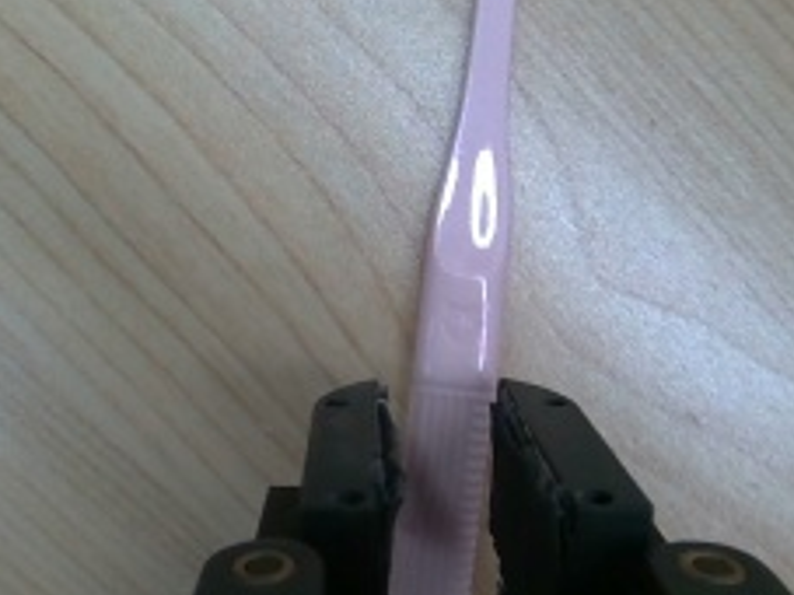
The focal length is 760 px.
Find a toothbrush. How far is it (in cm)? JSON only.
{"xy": [452, 383], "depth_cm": 10.0}
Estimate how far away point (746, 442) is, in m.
0.121
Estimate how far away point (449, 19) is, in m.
0.117
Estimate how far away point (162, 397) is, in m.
0.125
